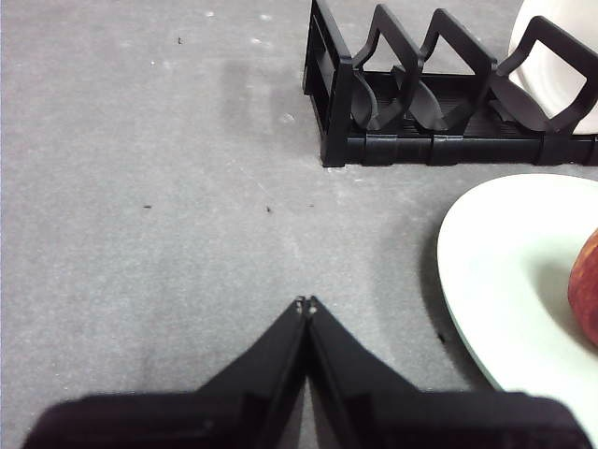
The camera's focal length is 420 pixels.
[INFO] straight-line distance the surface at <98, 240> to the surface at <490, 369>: 209 millimetres.
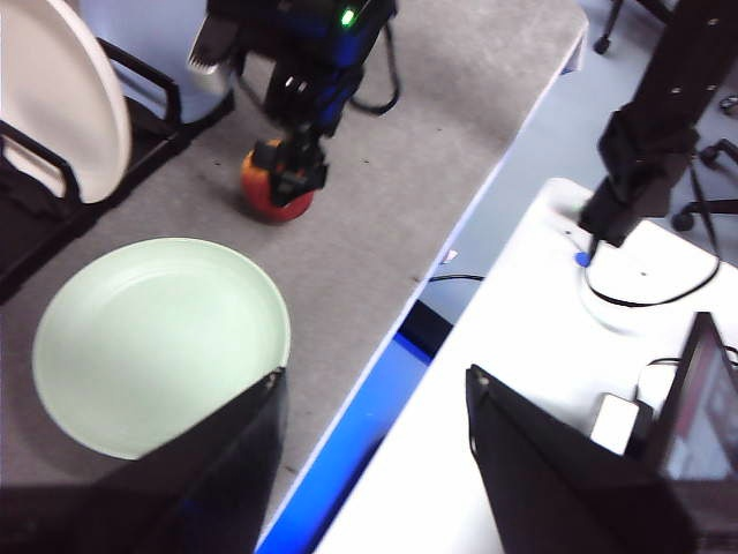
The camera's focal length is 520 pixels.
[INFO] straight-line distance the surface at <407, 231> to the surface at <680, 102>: 269 millimetres.
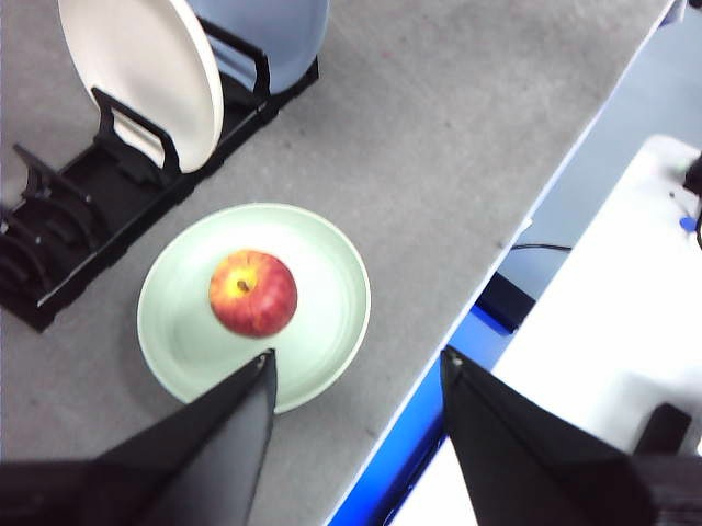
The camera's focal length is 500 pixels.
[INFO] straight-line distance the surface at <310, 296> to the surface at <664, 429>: 309 millimetres.
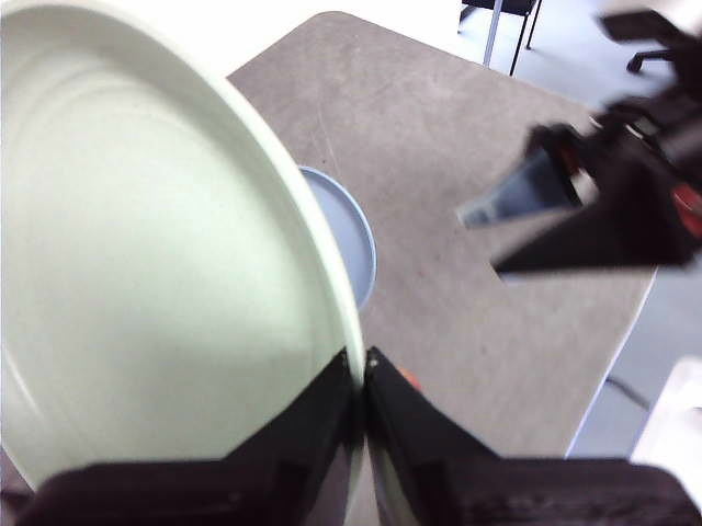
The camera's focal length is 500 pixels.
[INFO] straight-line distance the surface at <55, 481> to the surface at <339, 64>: 985 millimetres.
